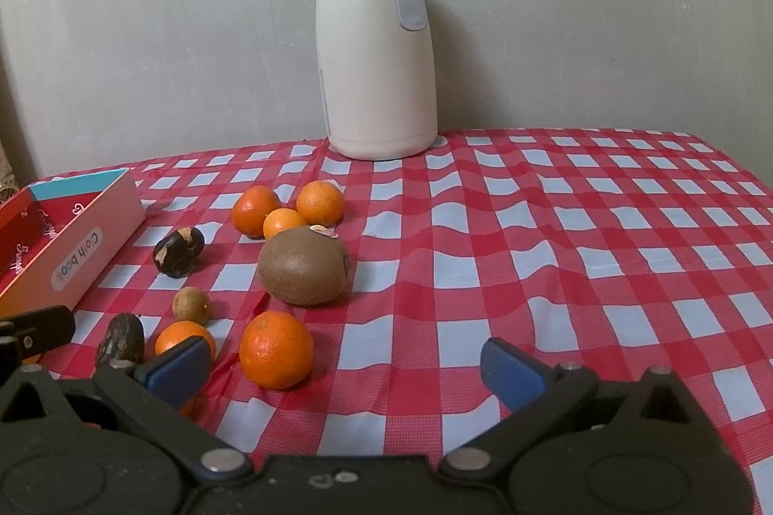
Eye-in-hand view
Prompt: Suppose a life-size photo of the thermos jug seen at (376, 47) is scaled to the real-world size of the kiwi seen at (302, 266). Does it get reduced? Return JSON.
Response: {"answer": "yes"}

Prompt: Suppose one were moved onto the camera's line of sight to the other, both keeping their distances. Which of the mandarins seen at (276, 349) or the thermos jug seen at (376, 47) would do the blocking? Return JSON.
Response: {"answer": "the mandarins"}

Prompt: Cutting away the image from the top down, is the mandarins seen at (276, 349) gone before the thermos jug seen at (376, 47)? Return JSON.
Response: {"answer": "no"}

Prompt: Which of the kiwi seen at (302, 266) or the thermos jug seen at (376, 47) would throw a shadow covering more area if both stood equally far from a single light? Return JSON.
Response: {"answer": "the thermos jug"}

